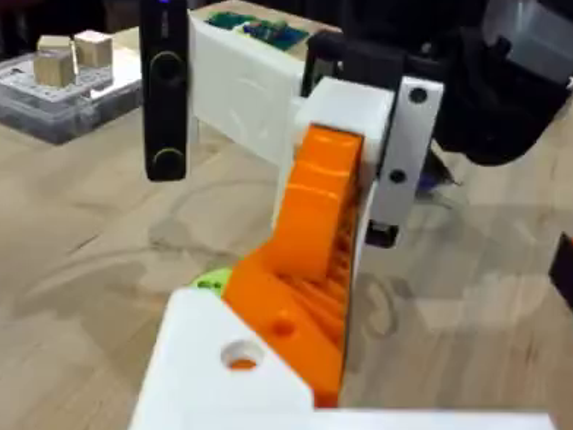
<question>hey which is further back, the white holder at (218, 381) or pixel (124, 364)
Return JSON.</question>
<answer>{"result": "pixel (124, 364)"}</answer>
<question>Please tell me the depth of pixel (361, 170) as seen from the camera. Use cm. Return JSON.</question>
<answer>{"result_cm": 19.2}</answer>
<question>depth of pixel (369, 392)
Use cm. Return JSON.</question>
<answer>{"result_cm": 33.2}</answer>
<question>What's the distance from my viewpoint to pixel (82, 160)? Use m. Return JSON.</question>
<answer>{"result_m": 0.506}</answer>
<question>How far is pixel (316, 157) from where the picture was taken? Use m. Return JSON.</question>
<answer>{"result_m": 0.174}</answer>
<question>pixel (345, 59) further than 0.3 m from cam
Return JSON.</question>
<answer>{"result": false}</answer>
